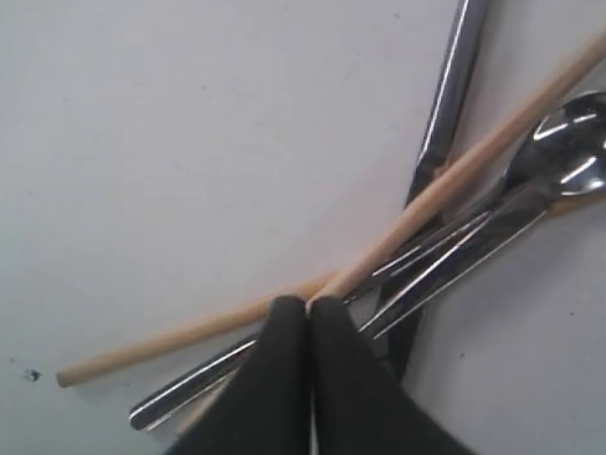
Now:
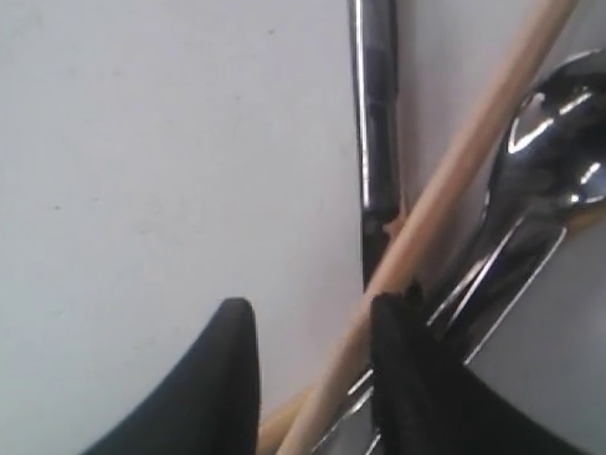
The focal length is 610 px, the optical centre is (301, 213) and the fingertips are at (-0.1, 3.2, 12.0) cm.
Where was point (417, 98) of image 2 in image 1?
[483, 88]
